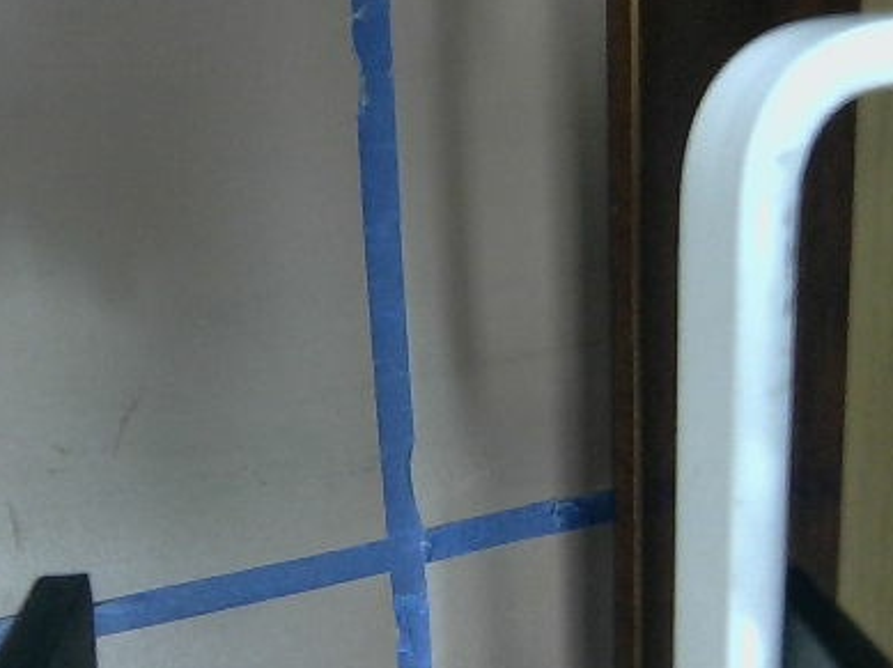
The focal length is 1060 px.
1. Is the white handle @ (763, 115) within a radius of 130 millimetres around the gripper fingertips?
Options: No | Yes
Yes
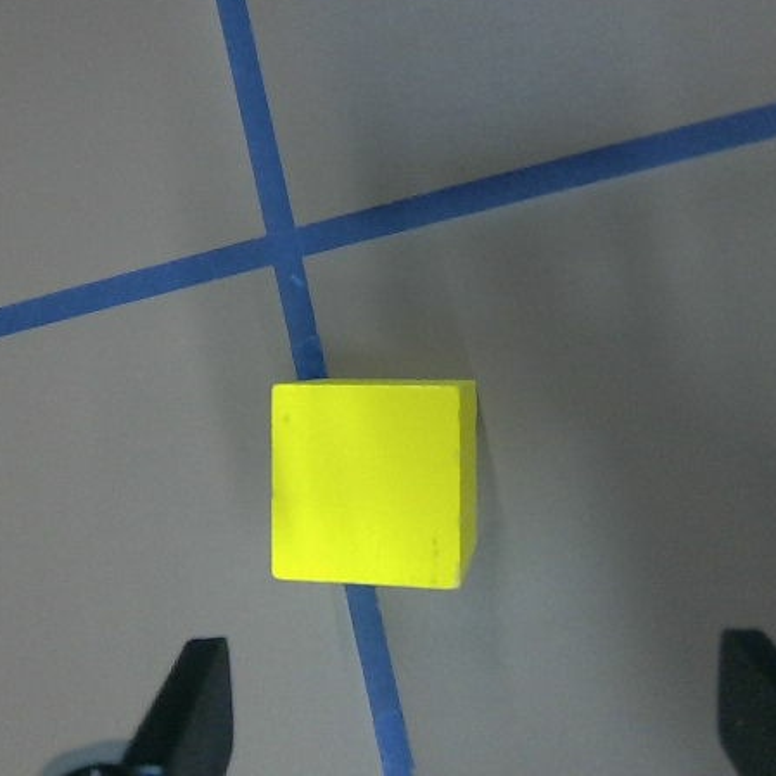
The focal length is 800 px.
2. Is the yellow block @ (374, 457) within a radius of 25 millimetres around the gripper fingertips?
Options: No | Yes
No
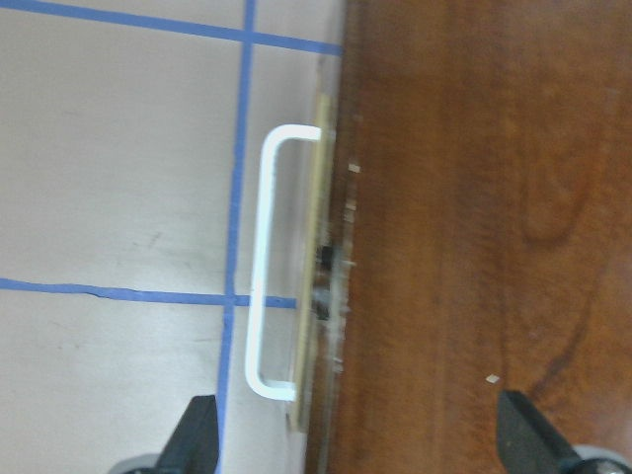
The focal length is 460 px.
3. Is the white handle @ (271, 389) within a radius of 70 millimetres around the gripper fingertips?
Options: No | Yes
No
